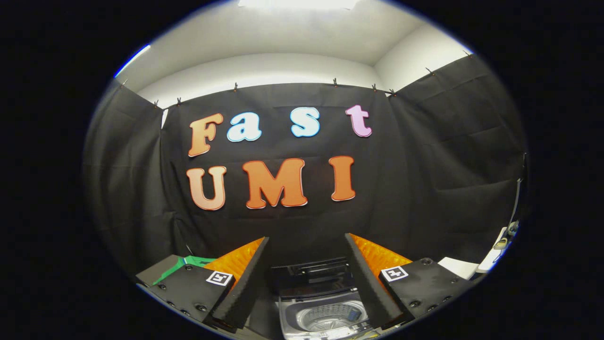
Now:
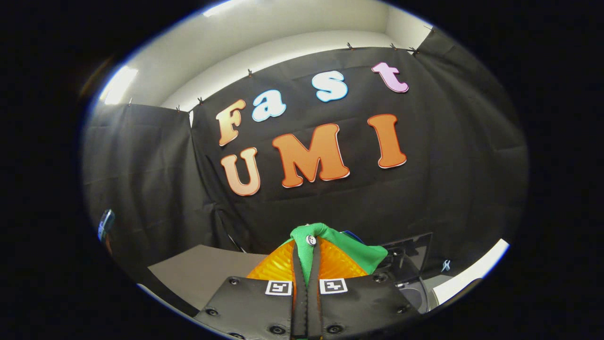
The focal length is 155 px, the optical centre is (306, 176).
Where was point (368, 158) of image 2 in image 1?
[324, 192]
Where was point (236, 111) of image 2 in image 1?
[212, 124]
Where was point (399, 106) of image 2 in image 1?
[358, 149]
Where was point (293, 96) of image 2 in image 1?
[270, 124]
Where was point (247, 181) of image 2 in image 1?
[211, 197]
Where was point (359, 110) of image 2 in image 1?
[325, 149]
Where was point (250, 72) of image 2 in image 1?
[236, 87]
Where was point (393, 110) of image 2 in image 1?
[353, 152]
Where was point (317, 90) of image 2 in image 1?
[292, 124]
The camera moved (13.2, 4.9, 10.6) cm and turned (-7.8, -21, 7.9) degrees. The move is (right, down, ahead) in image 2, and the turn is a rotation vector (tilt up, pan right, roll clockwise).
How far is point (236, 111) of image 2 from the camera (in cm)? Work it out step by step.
Match in image 1: (212, 124)
Lens distortion: too large to triangulate
Depth ≈ 98.4 cm
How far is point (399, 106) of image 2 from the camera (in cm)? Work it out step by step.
Match in image 1: (358, 149)
Lens distortion: too large to triangulate
Depth ≈ 67.5 cm
